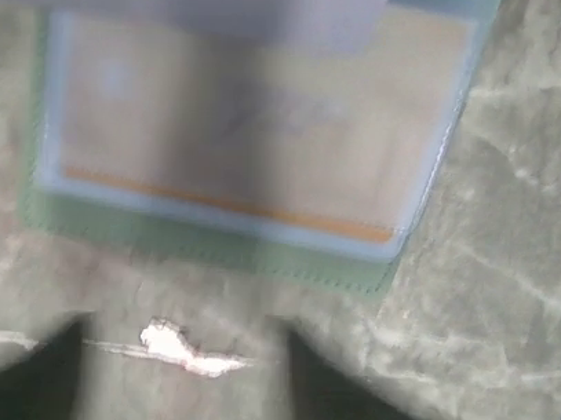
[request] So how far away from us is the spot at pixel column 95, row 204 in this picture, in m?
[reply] roughly 0.158 m
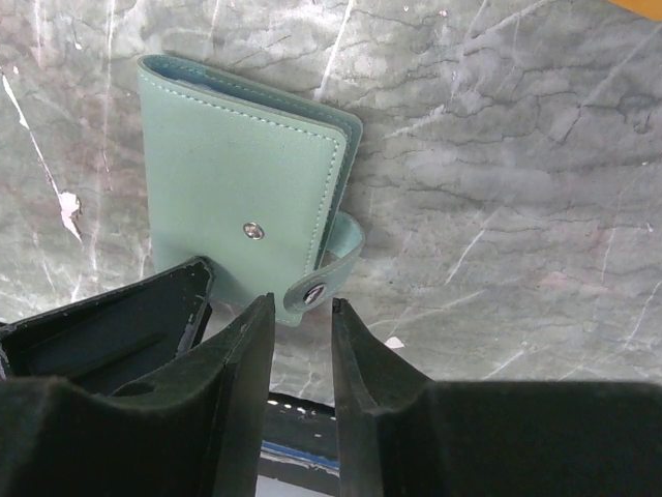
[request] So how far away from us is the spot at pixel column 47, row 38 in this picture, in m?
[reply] roughly 0.163 m
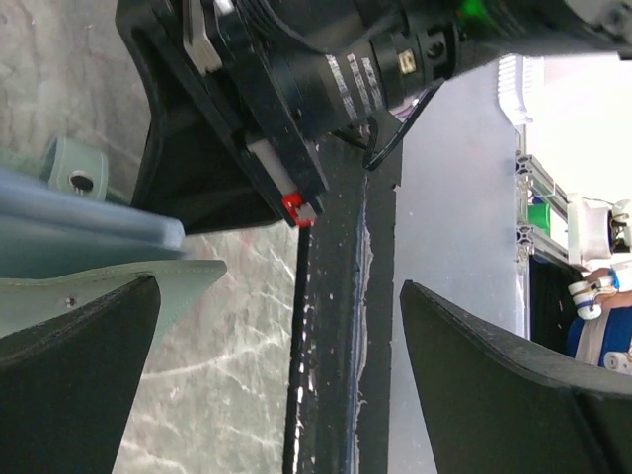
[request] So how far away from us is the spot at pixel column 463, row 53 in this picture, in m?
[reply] roughly 0.144 m
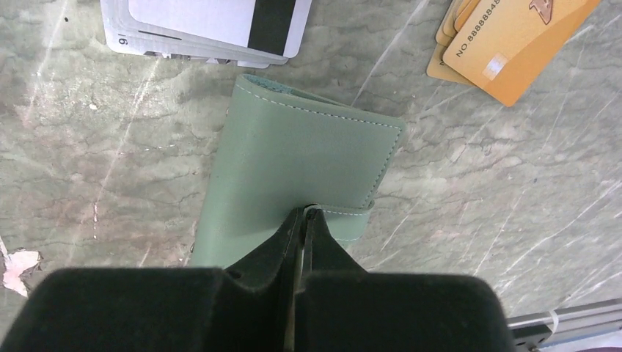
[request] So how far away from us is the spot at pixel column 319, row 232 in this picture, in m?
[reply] roughly 0.109 m
